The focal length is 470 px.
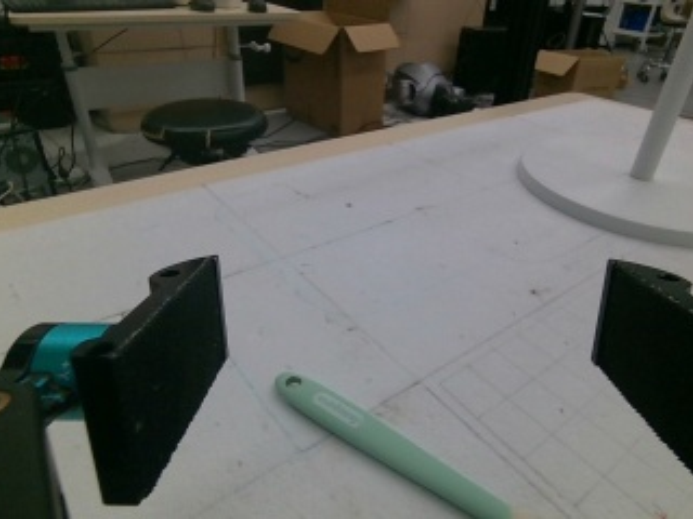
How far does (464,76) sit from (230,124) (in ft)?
7.677

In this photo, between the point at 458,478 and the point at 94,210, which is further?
the point at 94,210

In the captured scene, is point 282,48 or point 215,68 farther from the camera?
point 282,48

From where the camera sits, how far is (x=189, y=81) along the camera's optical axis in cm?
181.4

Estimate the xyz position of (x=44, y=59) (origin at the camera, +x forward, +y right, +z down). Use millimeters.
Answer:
(2188, -1381, -917)

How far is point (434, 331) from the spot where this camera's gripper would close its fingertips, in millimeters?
139

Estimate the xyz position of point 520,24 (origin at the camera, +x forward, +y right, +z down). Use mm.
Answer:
(1352, 511, -689)

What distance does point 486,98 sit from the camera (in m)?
2.636

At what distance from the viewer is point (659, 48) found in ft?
13.804

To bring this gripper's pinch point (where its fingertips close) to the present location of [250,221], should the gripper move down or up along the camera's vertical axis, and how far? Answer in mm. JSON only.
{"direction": "up", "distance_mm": 35}

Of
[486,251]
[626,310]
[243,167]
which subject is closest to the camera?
[626,310]

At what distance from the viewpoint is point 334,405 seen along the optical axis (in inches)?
7.87

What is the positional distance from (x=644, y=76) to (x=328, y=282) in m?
4.632

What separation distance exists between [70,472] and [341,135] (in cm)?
229.2

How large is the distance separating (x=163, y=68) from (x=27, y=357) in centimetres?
192.2

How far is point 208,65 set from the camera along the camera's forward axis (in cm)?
182.3

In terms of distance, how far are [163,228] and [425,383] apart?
212mm

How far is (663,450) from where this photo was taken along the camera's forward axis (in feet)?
0.611

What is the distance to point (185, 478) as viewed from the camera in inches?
6.82

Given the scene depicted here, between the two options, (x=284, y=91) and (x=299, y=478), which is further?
(x=284, y=91)

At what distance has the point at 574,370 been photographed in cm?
22.3

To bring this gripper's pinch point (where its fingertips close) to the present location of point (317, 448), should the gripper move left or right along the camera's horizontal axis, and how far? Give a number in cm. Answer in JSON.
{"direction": "left", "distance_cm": 2.5}

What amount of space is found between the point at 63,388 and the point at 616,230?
0.362 m

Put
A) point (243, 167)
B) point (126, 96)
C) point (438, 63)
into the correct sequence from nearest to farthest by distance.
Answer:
1. point (243, 167)
2. point (126, 96)
3. point (438, 63)

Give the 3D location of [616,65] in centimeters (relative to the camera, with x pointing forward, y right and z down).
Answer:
(269.6, 159.1, -114.4)

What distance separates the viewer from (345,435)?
0.617 feet

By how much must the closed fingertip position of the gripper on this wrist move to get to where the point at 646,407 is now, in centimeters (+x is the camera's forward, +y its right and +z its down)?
(-2.7, 4.2, 2.0)
